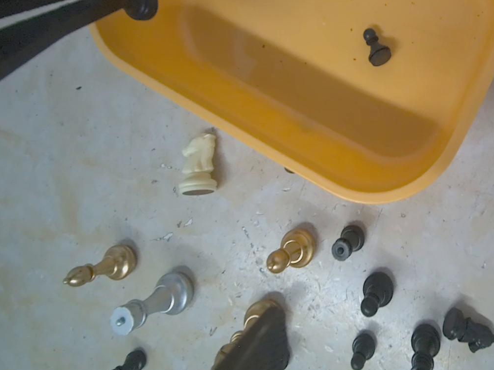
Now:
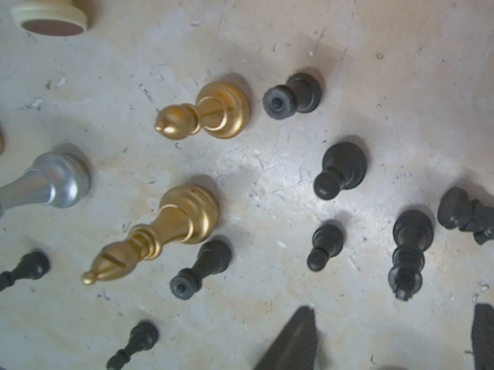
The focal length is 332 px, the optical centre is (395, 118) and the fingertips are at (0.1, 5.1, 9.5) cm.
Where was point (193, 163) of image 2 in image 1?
[270, 283]
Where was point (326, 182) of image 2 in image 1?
[369, 304]
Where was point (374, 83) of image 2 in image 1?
[399, 232]
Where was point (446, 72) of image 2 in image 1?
[446, 227]
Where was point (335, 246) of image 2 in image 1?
[369, 351]
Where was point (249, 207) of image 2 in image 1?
[307, 318]
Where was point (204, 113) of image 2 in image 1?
[291, 252]
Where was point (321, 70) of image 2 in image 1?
[364, 223]
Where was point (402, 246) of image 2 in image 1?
[418, 352]
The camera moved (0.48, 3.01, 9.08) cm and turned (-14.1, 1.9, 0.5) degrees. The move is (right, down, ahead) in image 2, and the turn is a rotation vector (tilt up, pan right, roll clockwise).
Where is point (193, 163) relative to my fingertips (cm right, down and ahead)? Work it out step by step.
In image 1: (270, 283)
Lens distortion: small
Corrected for the turn = (270, 283) rotated by (14.1, -1.9, -0.5) degrees = (269, 193)
Shift in x = 269 - 193 = 76 px
Pixels from centre = 269 - 395 = -126 px
Depth = (focal length * move right - pixels from centre * move ahead) / shift = (332 * 0.48 - (-126) * 9.08) / 76 = (159.36 - (-1144.08)) / 76 = 1303.44 / 76 = 17.2 cm
Right of the camera: about -10.6 cm
Down from the camera: about 2.1 cm
Offset = (right, down, depth) - fingertips = (-10.6, 2.1, 17.2) - (0.1, 5.1, 9.5) = (-10.7, -3.0, 7.7) cm
Is that point where the fingertips would close? no
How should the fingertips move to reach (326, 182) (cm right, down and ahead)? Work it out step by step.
In image 1: (369, 304)
Lens distortion: small
Corrected for the turn = (369, 304) rotated by (14.1, -1.9, -0.5) degrees = (362, 209)
Shift in x = 362 - 326 = 36 px
Pixels from centre = 362 - 395 = -33 px
Depth = (focal length * move right - pixels from centre * move ahead) / shift = (332 * 0.48 - (-33) * 9.08) / 36 = (159.36 - (-299.64)) / 36 = 459 / 36 = 12.8 cm
Right of the camera: about -2.7 cm
Down from the camera: about 2.3 cm
Offset = (right, down, depth) - fingertips = (-2.7, 2.3, 12.8) - (0.1, 5.1, 9.5) = (-2.8, -2.8, 3.3) cm
Is that point where the fingertips would close? no
